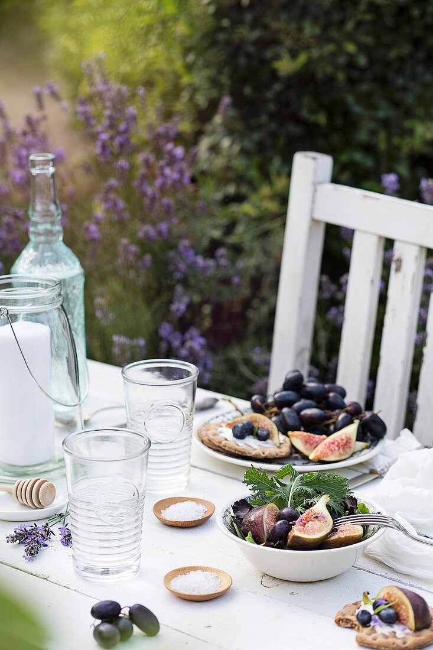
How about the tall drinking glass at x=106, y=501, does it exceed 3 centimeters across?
yes
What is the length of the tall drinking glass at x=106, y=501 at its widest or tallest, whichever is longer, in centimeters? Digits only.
12.7
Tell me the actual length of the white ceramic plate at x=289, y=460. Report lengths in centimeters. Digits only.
19.2
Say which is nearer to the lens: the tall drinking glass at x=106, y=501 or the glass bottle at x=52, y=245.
tall drinking glass
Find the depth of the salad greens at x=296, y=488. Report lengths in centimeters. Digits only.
97.2
